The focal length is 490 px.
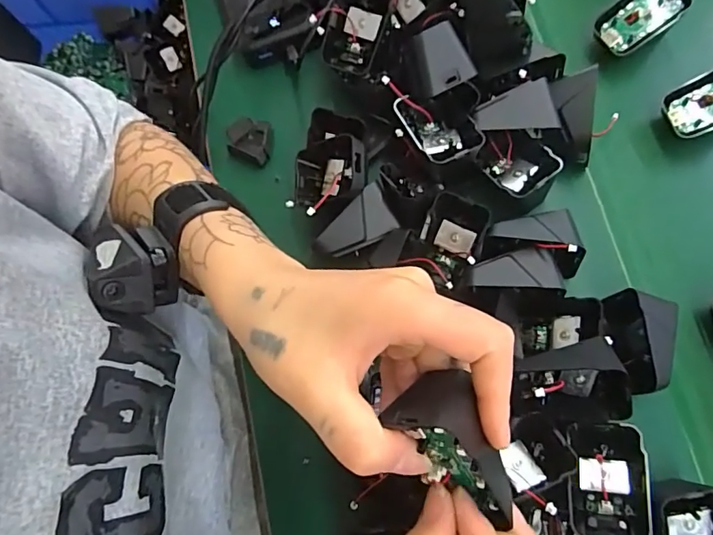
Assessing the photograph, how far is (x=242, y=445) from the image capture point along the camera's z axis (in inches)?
15.43

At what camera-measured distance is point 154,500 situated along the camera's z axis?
0.264 m

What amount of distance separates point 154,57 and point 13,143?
21.66 inches

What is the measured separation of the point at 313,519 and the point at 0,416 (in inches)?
9.21

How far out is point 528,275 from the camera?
32.3 centimetres

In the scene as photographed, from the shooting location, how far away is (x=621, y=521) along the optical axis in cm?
26.5

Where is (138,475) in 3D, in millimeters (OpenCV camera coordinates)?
(-109, 106, 255)

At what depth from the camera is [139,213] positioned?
0.311 metres

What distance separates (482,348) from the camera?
17.9cm

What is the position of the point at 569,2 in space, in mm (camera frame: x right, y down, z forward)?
(196, -241, 452)

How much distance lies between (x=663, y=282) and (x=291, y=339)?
31.4 centimetres

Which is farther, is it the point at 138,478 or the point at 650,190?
the point at 650,190

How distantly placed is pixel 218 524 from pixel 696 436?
346 millimetres

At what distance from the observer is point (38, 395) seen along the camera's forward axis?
8.47 inches

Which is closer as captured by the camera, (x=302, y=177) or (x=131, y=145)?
(x=131, y=145)

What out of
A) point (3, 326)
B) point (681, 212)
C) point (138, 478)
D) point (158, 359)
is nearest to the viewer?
point (3, 326)

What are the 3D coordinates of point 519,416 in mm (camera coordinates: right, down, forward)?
(103, 94, 296)

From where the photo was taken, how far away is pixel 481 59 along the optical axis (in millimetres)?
388

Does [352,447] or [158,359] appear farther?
[158,359]

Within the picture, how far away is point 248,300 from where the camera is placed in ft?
0.731

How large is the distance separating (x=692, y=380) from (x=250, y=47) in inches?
17.32

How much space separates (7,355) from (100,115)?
17.4 centimetres

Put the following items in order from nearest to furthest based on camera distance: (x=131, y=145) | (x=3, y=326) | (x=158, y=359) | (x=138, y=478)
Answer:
(x=3, y=326), (x=138, y=478), (x=158, y=359), (x=131, y=145)
